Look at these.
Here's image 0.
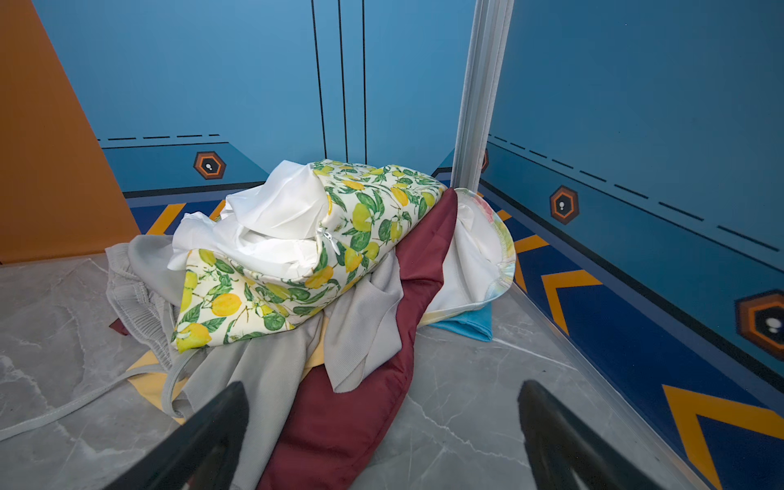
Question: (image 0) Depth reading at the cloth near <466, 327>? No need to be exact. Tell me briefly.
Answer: The depth is 317 mm.

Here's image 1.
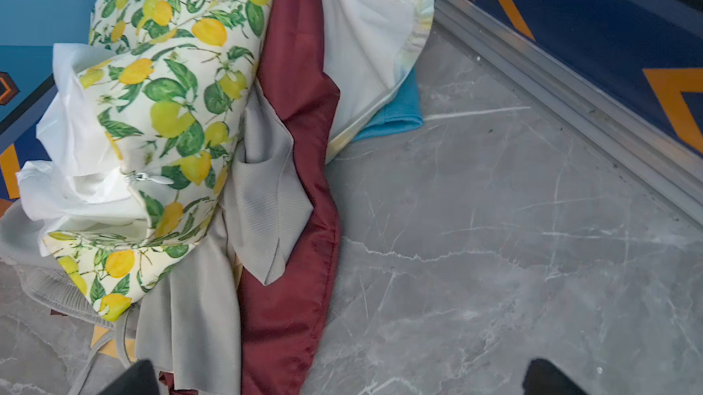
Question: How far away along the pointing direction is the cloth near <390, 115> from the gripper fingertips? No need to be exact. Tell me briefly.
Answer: Close to 236 mm.

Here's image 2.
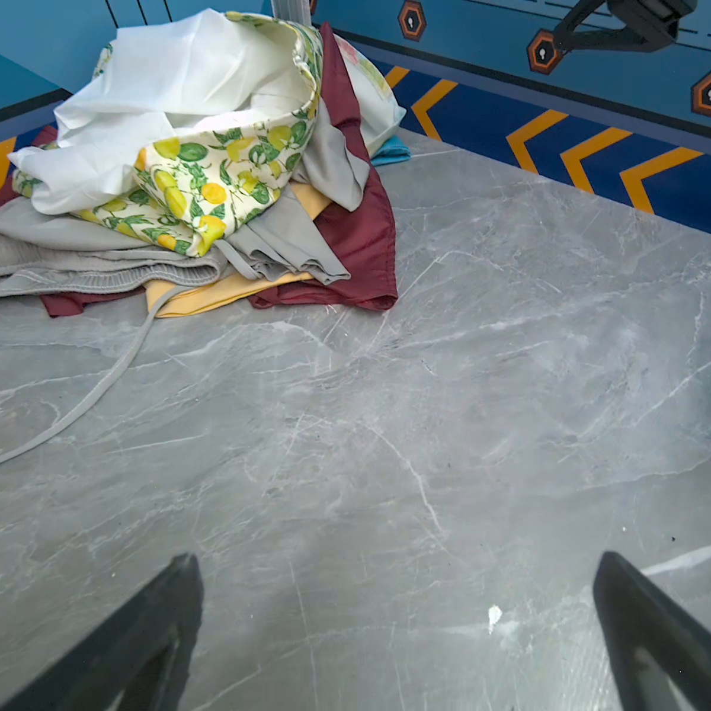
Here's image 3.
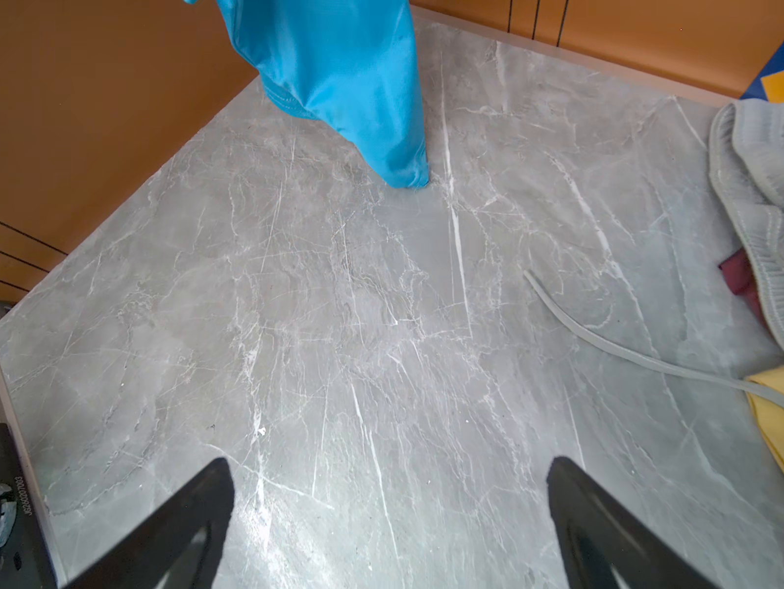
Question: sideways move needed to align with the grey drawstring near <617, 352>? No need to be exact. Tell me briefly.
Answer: That's 182 mm to the right.

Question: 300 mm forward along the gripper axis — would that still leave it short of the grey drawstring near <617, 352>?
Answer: no

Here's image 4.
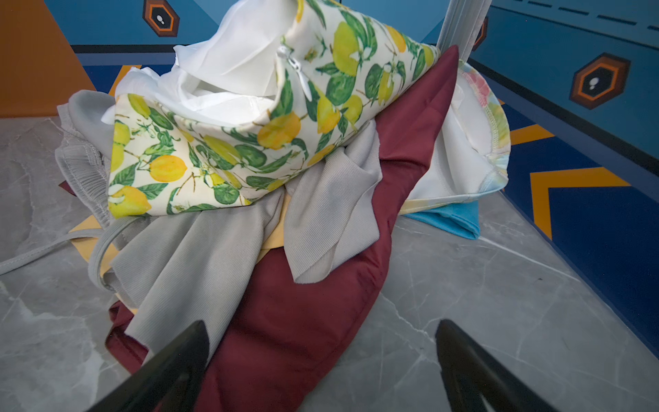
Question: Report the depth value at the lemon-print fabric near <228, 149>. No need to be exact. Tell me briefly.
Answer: Depth: 133 mm.

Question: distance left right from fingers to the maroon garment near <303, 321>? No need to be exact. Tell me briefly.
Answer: For the maroon garment near <303, 321>: 11 mm to the left.

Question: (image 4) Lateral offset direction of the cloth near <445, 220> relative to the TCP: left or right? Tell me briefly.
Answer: Going by the photo, right.

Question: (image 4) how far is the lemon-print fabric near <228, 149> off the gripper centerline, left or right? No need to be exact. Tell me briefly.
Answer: About 52 mm to the left.

